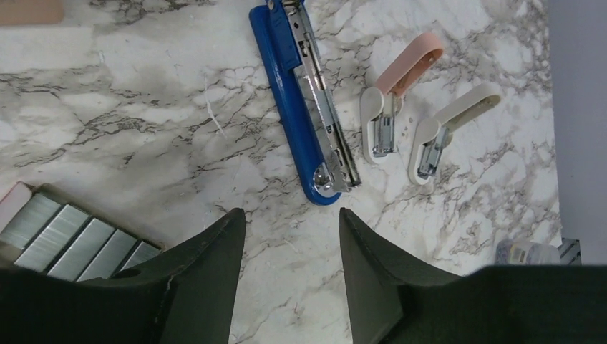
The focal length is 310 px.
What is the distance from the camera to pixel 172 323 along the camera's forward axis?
0.209ft

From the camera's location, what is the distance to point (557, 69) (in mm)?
517

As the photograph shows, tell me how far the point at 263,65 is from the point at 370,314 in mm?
189

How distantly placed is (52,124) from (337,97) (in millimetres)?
190

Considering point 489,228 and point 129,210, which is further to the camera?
point 489,228

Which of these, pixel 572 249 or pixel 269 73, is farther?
pixel 572 249

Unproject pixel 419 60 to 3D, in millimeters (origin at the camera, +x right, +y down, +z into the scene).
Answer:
(86, -88, 235)

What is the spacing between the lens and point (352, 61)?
10.55 inches

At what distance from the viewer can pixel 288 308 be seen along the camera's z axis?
0.24 m

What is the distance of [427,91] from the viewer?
327 mm

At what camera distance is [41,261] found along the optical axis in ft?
0.51

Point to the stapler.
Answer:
(290, 122)

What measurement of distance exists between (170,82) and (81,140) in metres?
0.06

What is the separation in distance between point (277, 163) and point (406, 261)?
0.16m

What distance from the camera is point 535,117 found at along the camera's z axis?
48.0cm

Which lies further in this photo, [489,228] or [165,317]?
[489,228]

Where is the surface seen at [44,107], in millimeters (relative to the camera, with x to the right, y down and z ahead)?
(-133, -34, 155)

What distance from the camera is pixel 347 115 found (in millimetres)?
266
